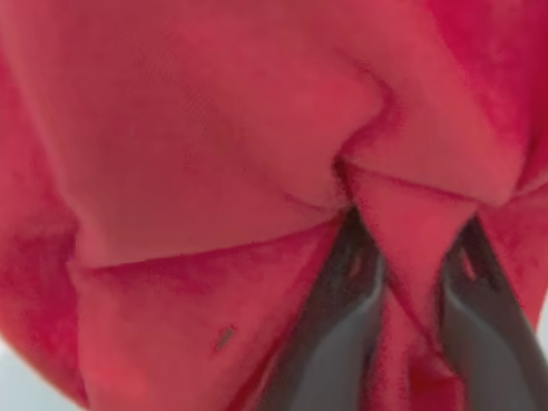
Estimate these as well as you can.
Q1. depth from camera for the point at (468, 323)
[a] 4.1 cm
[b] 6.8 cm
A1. b

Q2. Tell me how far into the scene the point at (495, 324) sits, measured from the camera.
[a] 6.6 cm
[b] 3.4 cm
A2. a

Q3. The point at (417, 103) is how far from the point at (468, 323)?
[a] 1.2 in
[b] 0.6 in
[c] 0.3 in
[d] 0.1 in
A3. a

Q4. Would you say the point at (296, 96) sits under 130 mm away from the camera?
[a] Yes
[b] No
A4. a

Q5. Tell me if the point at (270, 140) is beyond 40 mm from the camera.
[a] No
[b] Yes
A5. b

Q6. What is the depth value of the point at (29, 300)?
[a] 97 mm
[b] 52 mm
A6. a

